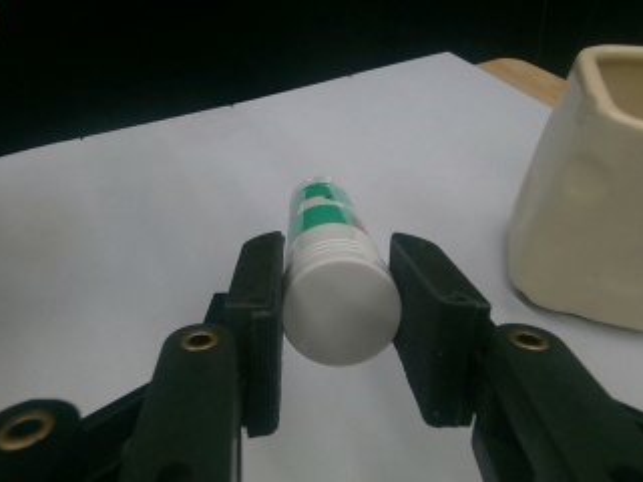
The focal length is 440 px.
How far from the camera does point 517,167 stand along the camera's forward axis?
0.336 meters

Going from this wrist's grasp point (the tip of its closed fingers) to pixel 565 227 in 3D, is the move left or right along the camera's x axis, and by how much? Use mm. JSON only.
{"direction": "right", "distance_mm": 106}

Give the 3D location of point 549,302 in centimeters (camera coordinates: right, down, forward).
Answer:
(11.3, 3.0, 22.4)

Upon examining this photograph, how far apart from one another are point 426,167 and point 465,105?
0.116 metres

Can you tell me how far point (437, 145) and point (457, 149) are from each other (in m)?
0.016

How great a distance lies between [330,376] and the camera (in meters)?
0.201

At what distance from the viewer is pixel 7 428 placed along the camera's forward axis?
0.052m

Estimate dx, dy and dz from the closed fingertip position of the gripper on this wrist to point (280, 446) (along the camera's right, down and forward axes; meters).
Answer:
(-0.017, 0.076, 0.064)

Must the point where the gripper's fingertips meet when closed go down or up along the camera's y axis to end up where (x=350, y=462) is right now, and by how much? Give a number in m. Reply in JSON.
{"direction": "down", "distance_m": 0.080}

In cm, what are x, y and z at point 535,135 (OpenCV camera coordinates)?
(17.6, -8.7, 37.3)

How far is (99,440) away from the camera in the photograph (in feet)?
0.189

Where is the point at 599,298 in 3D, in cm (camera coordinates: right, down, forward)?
(12.8, 2.7, 21.0)

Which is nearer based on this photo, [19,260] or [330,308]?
[330,308]

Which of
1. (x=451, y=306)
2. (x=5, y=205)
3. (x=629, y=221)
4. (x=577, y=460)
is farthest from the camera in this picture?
(x=5, y=205)

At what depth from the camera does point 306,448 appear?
177mm

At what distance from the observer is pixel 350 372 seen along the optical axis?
0.668 feet

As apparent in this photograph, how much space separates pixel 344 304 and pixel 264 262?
0.017 m

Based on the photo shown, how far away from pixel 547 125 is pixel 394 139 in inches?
5.59

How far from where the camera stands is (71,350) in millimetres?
202

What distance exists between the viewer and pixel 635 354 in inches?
8.64

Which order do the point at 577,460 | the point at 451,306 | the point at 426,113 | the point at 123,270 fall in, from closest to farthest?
the point at 577,460 < the point at 451,306 < the point at 123,270 < the point at 426,113

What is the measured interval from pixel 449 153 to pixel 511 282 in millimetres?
133

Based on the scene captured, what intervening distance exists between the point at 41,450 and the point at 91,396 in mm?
159

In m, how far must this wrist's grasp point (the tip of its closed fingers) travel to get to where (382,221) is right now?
0.176

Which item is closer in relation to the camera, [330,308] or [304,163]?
[330,308]

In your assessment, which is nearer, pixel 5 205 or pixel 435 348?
pixel 435 348

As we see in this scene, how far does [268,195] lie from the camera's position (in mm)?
296
